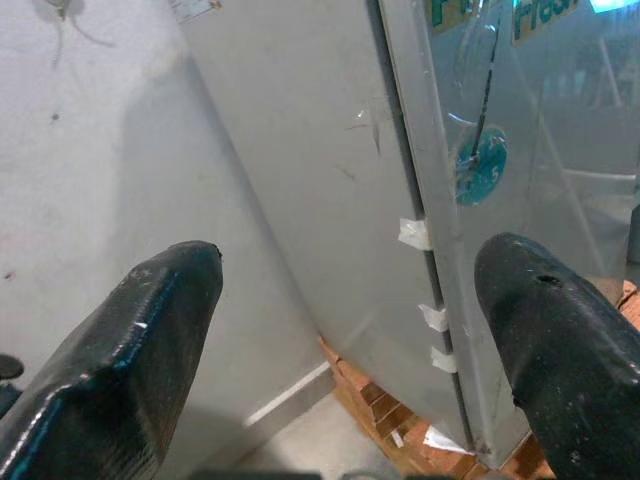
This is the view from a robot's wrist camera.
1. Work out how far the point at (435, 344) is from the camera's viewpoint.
Roughly 19 in
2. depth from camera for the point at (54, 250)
Roughly 25 in
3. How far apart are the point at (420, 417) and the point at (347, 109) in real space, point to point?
Roughly 22 in
